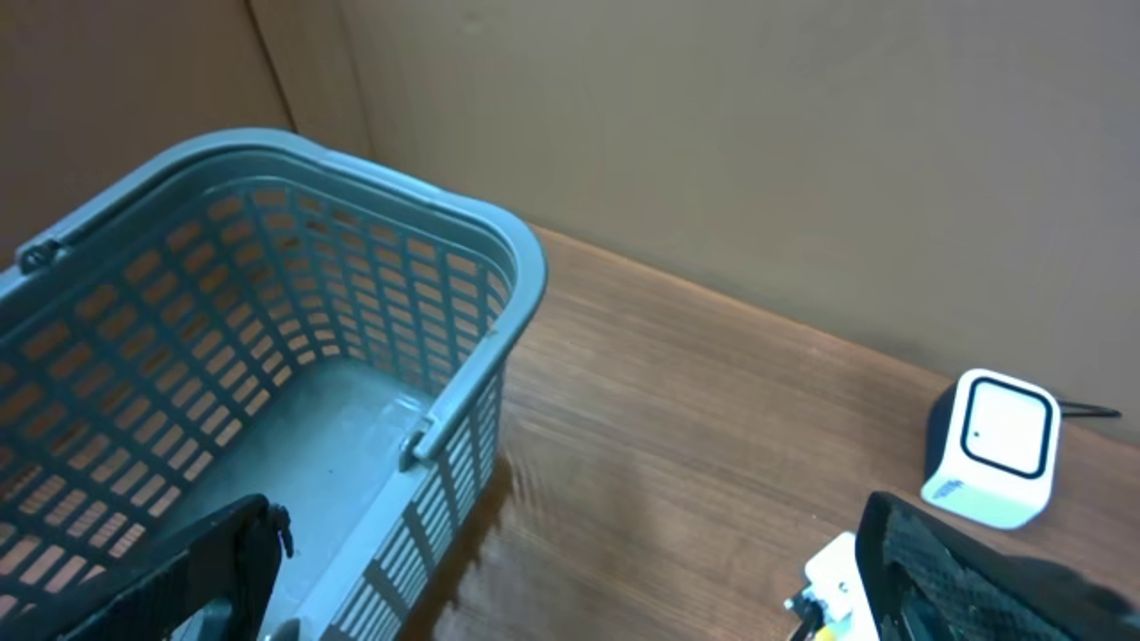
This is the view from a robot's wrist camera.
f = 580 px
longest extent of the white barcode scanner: 142 millimeters
